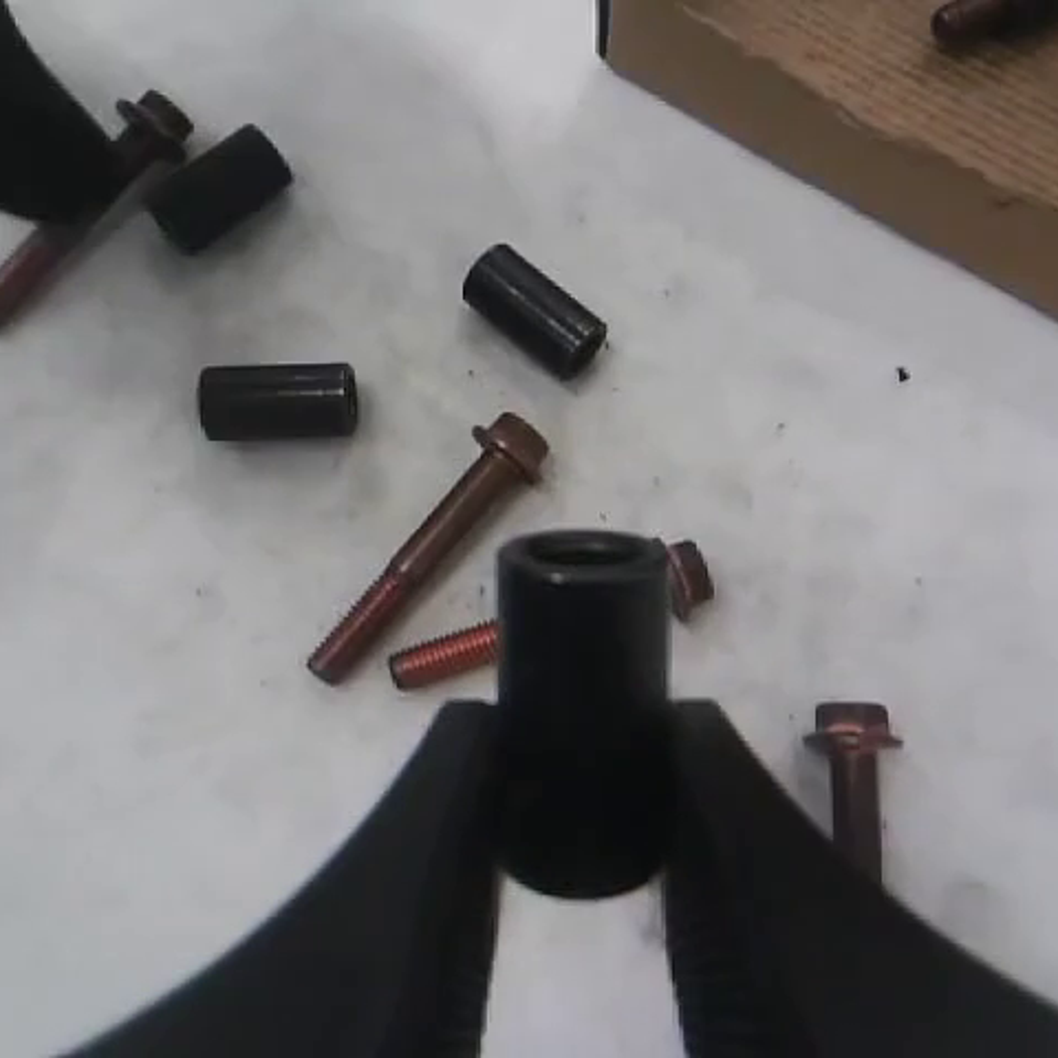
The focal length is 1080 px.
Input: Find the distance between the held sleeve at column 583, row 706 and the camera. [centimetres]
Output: It's roughly 10.3 centimetres from the lens.
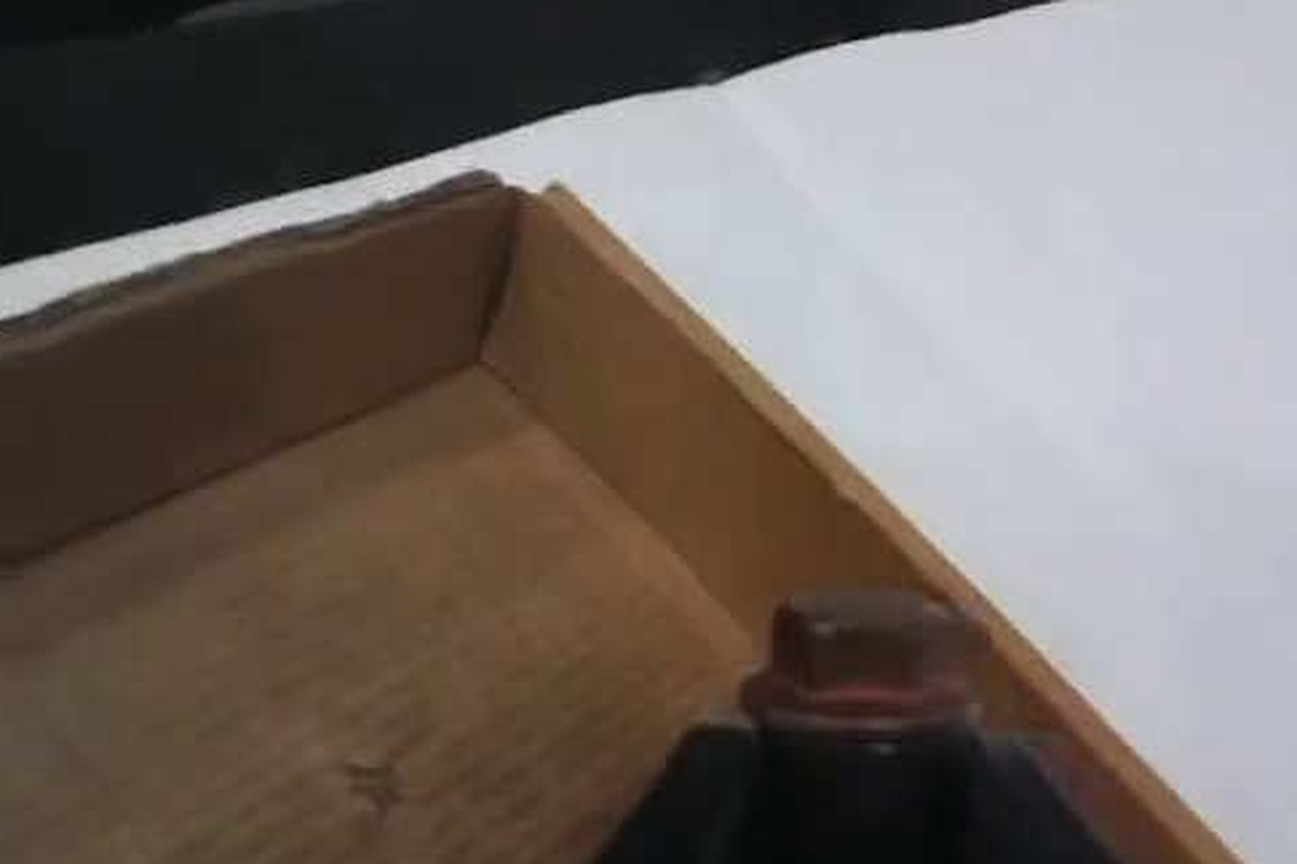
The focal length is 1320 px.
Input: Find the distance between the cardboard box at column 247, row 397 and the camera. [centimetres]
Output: It's roughly 20.0 centimetres from the lens.
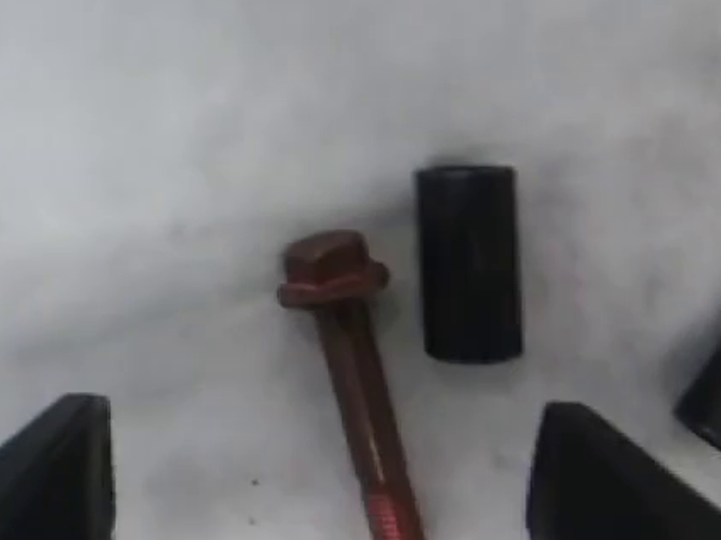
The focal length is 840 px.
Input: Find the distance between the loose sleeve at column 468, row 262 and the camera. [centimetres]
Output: It's roughly 14.5 centimetres from the lens.
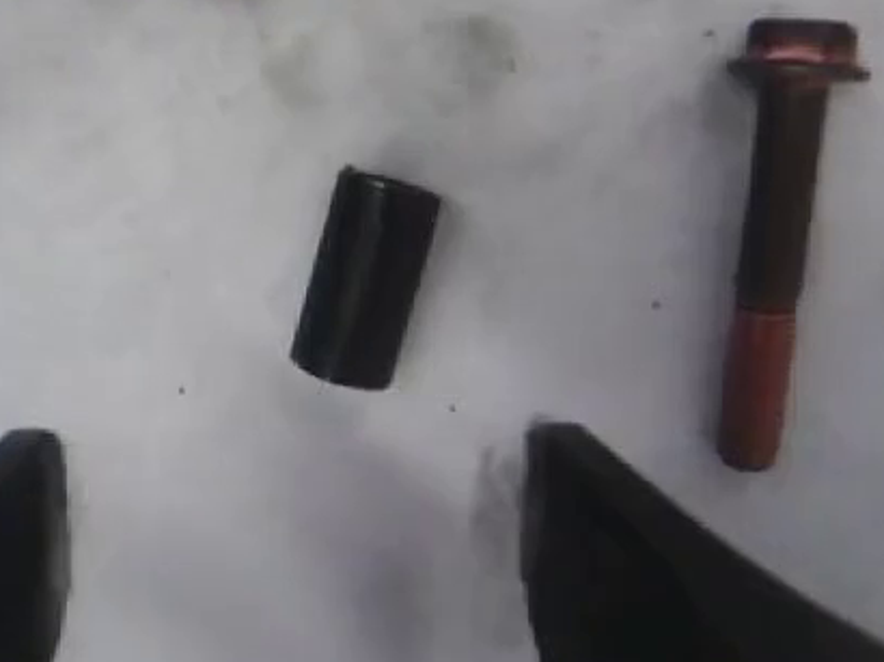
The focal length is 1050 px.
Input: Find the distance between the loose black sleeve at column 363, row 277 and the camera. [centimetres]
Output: It's roughly 17.1 centimetres from the lens.
